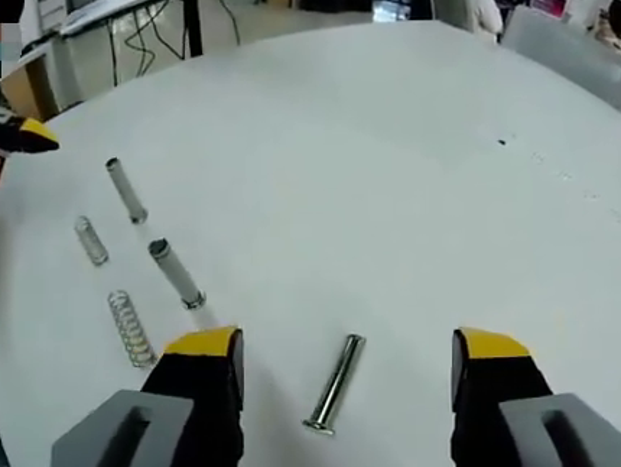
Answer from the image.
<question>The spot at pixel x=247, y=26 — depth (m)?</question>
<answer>2.839</answer>
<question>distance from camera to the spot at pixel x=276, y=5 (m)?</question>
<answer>3.626</answer>
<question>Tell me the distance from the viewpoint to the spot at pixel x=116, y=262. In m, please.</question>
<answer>0.201</answer>
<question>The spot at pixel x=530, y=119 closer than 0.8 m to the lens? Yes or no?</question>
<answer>yes</answer>
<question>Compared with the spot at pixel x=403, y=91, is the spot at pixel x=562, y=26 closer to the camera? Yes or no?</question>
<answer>no</answer>
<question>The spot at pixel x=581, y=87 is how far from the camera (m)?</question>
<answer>0.538</answer>
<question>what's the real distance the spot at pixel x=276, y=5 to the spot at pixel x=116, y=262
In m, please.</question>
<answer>4.837</answer>
